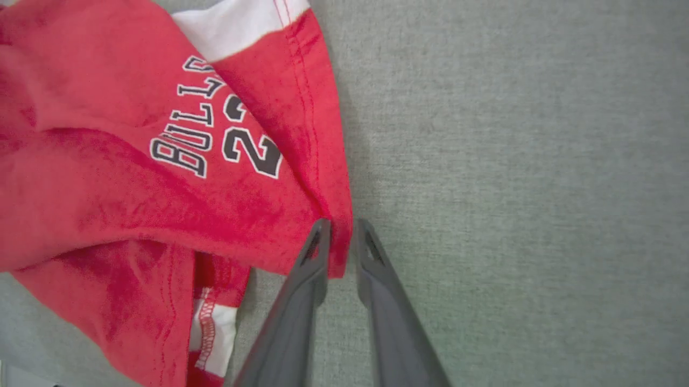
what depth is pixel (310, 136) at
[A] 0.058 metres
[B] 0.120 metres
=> [B] 0.120 metres
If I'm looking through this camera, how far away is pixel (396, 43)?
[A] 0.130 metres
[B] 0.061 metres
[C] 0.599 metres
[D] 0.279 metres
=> [A] 0.130 metres
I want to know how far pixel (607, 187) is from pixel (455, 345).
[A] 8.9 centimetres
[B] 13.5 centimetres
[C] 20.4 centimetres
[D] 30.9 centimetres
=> [A] 8.9 centimetres
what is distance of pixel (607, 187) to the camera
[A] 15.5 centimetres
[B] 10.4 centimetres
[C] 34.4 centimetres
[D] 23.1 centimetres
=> [B] 10.4 centimetres
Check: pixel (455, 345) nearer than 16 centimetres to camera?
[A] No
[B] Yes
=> [B] Yes
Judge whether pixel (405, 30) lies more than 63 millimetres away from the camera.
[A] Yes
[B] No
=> [A] Yes
